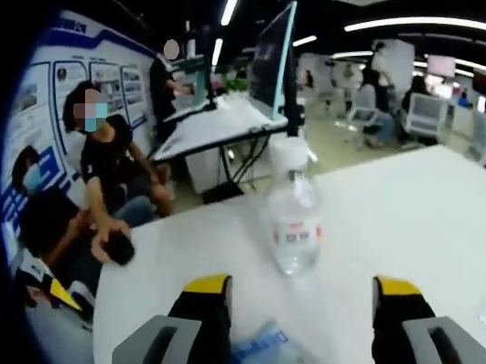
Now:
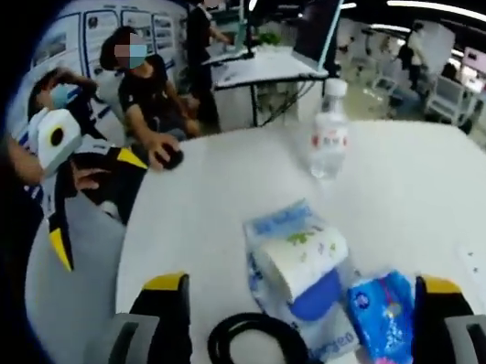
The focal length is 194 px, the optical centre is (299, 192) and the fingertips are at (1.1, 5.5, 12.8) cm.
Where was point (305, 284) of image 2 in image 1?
out of view
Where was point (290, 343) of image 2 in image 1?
out of view
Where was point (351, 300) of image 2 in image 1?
out of view
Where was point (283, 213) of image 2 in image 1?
[248, 343]
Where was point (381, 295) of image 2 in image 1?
out of view
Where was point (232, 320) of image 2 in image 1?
out of view
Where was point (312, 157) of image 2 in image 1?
[279, 253]
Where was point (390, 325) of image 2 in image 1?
out of view
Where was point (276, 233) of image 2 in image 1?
out of view
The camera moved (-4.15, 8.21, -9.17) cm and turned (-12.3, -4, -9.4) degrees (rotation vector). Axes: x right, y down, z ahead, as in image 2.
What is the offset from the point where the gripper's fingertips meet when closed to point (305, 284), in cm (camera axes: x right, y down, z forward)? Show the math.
Same point in image 1: out of view, so can't triangulate
Depth ≈ 16.5 cm
Right of the camera ≈ 0.5 cm
Down from the camera ≈ 8.5 cm
From the fingertips = (right, down, depth) - fingertips = (0.5, 8.5, 16.5) - (1.1, 5.5, 12.8) = (-0.6, 3.0, 3.7) cm
If I closed now, would that point be between the fingertips? no
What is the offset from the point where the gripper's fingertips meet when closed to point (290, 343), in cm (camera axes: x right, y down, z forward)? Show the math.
Same point in image 1: out of view, so can't triangulate
Depth ≈ 15.7 cm
Right of the camera ≈ -0.9 cm
Down from the camera ≈ 15.8 cm
From the fingertips = (right, down, depth) - fingertips = (-0.9, 15.8, 15.7) - (1.1, 5.5, 12.8) = (-2.0, 10.3, 2.9) cm
If I closed now, would that point be between the fingertips? no
